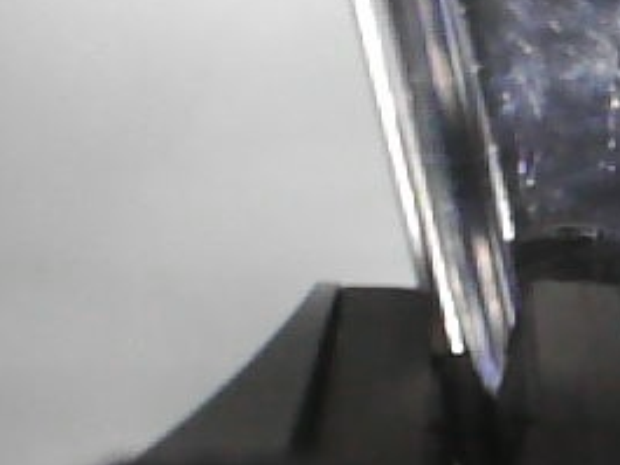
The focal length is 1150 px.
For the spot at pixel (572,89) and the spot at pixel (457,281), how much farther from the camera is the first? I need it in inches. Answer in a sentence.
Relative to the spot at pixel (457,281), the spot at pixel (572,89) is further back by 1.0 inches.
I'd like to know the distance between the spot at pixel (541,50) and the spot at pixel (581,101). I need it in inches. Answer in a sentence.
A straight line from the spot at pixel (541,50) to the spot at pixel (581,101) would be 0.4 inches long.
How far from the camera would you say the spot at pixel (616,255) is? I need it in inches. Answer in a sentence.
From the viewpoint of this photo, the spot at pixel (616,255) is 6.5 inches away.
